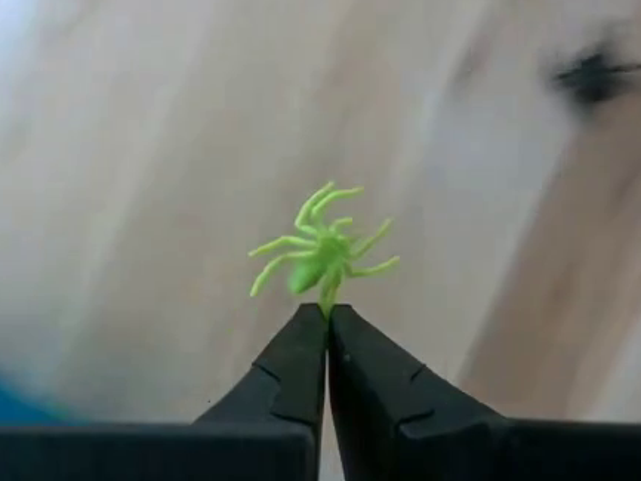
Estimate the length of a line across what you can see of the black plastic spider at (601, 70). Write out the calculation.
Physical size ~ 1.8 cm
Edges: (588, 50), (618, 94)
Size in the image = sqrt((618 - 588)**2 + (94 - 50)**2) = 53 px
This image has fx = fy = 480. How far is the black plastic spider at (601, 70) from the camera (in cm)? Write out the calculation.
Distance from the camera = focal length * physical size / size in the image = 480 * 1.8 / 53 = 16.3 cm
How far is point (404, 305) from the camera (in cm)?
16.8
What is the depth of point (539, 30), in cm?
16.5
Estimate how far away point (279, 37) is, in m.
0.175
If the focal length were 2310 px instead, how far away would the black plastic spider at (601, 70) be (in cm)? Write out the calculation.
Distance from the camera = focal length * physical size / size in the image = 2310 * 1.8 / 53 = 78.5 cm
